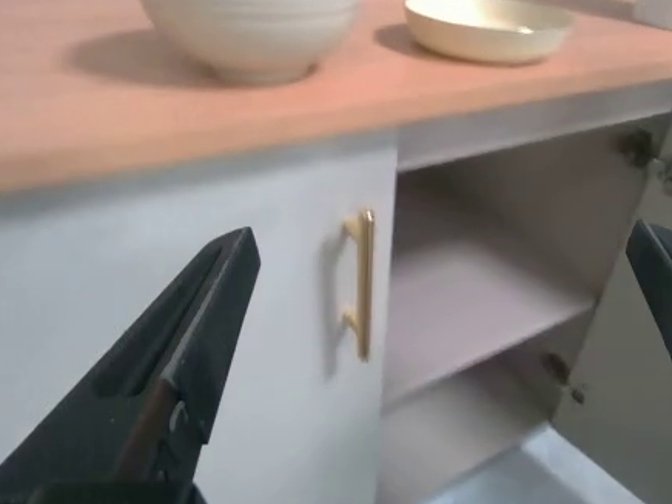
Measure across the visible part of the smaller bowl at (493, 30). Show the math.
True span ≈ 12.6 cm
Edge pixels: (407, 20), (563, 38)
Span in pixels = √((563 - 407)² + (38 - 20)²) = 157 px
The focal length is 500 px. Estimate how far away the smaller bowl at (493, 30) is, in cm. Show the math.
Depth = focal length × true span / span in pixels = 500 × 12.6 / 157 = 40.1 cm
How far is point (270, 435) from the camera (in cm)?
44.0
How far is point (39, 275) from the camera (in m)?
0.254
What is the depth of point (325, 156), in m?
0.315
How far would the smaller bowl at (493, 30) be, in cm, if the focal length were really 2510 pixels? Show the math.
Depth = focal length × true span / span in pixels = 2510 × 12.6 / 157 = 201.4 cm
